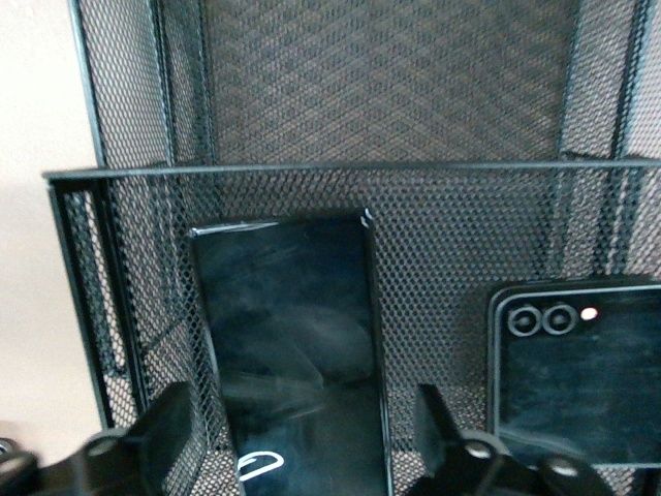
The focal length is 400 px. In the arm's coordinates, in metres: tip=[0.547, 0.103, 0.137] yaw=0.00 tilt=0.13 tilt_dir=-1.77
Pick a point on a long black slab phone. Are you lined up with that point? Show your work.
Long black slab phone: pixel (288, 341)
Going straight down, the gripper lands at: (307, 386)
Offset right in the picture ≈ -0.008 m
Offset up in the picture ≈ 0.022 m
Picture right, in the arm's axes = (cos(yaw), sin(yaw)) = (cos(0.00), sin(0.00)) = (1.000, 0.000)
Picture up, in the arm's axes = (-sin(yaw), cos(yaw)) = (0.000, 1.000)
Move = offset right · picture right + offset up · picture up = -0.008 · (1.000, 0.000) + 0.022 · (0.000, 1.000) = (-0.008, 0.022) m
Goal = tip + move = (0.547, 0.103) + (-0.008, 0.022) = (0.539, 0.125) m
Distance to move = √((-0.008)² + 0.022²) = 0.023 m
Lined up (within 0.02 m)? 0.023 ≥ 0.02, so no
